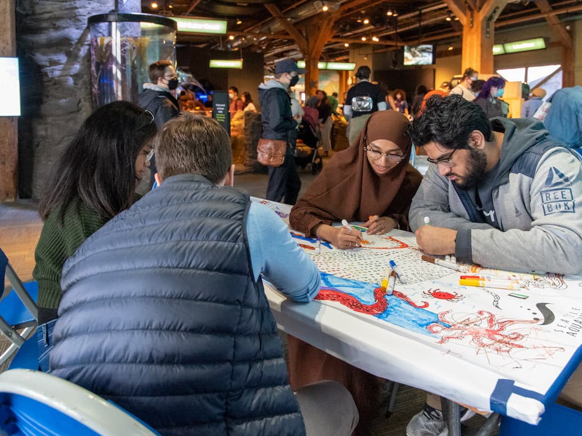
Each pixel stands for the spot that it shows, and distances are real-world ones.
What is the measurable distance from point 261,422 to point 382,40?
20191 millimetres

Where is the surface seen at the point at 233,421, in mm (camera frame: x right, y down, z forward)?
(-114, 404, 1048)

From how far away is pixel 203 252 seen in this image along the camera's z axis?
1050 millimetres

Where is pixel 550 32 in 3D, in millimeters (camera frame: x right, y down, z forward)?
(7554, -5399, 15202)

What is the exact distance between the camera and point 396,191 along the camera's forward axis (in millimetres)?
2431

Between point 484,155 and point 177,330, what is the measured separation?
4.49ft

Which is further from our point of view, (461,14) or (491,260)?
(461,14)

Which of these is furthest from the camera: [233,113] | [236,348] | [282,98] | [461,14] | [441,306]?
[233,113]

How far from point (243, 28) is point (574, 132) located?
1396cm

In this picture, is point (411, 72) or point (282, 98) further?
point (411, 72)

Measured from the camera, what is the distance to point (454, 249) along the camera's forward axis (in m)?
1.86

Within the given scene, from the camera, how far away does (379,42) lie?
1970 centimetres

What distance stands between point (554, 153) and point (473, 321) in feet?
2.56

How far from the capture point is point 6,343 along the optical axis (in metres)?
3.12

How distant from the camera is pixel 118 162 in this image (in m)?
1.80

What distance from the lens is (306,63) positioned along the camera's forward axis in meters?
15.1

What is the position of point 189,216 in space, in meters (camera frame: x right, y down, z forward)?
(-0.21, 0.00, 1.10)

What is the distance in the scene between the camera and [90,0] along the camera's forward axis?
268 inches

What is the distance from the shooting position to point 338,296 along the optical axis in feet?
5.14

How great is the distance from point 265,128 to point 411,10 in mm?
11008

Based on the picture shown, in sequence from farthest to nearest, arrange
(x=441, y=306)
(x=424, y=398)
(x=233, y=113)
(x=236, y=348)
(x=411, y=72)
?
1. (x=411, y=72)
2. (x=233, y=113)
3. (x=424, y=398)
4. (x=441, y=306)
5. (x=236, y=348)

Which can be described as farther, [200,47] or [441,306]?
[200,47]

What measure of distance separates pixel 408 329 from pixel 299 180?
4.56 m
